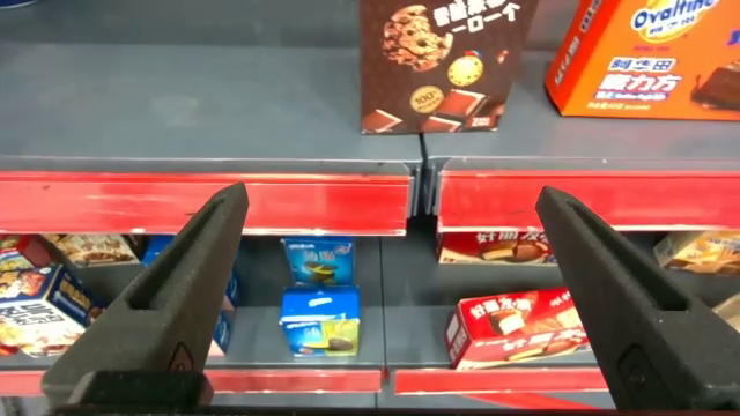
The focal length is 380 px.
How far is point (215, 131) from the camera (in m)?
0.239
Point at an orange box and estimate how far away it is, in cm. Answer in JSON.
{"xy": [645, 64], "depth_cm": 21.0}
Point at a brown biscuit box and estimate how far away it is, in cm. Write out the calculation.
Pixel: (441, 44)
Edges: (362, 67), (516, 67)
Apparent span = 516 − 362 = 154 px
Actual span ≈ 8.2 cm
Distance = focal length × actual span ÷ apparent span = 380 × 8.2 ÷ 154 = 20.2 cm
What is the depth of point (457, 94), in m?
0.210
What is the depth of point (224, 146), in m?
0.229
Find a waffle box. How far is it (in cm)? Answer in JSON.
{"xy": [510, 328], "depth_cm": 43.6}
